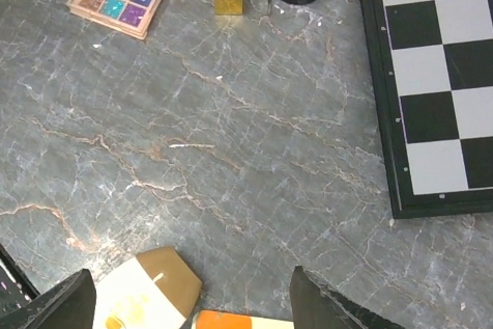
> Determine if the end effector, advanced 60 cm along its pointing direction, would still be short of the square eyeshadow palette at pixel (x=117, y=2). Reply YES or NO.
NO
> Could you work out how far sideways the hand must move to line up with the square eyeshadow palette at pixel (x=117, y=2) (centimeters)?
left: 6.3 cm
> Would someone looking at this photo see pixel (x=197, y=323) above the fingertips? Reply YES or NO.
NO
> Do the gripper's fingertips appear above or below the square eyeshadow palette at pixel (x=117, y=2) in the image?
below
